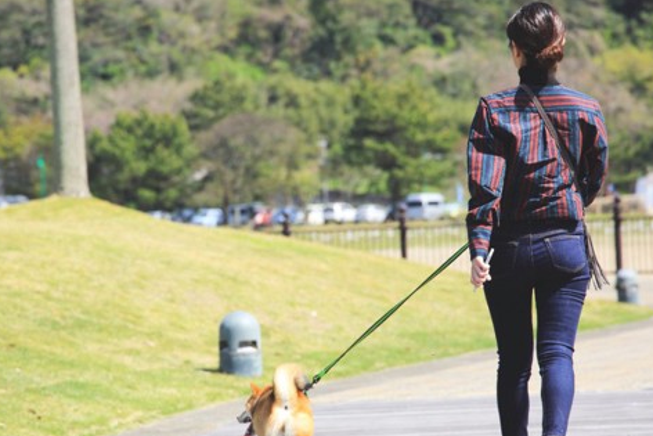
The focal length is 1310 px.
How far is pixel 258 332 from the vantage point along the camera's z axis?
46.9 feet

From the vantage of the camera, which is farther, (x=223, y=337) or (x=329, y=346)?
(x=329, y=346)

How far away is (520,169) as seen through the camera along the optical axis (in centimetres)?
560

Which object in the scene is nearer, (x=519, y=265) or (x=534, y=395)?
(x=519, y=265)

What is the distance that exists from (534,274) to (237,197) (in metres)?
72.2

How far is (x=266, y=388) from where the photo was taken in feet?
22.3

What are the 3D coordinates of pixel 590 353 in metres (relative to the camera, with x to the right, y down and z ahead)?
(3.27, 1.68, 16.26)

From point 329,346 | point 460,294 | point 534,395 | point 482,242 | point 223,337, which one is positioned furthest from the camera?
point 460,294

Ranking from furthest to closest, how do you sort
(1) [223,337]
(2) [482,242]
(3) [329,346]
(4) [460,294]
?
(4) [460,294]
(3) [329,346]
(1) [223,337]
(2) [482,242]

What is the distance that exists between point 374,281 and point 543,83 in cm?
1639

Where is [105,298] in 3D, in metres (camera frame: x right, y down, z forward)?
(-2.82, 1.03, 16.74)

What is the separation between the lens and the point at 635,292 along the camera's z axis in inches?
968

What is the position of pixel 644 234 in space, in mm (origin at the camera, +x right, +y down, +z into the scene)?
(11121, 583, 46075)

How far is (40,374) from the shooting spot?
1265 centimetres

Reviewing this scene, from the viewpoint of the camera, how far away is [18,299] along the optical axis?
15.6 m

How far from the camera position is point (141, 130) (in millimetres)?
74851

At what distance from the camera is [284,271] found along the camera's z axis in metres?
20.7

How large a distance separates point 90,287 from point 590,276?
473 inches

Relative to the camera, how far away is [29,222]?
21069 mm

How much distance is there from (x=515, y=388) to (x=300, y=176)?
73578mm

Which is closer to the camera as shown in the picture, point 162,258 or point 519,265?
point 519,265

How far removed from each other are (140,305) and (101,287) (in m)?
0.69

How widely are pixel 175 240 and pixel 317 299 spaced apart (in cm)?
313
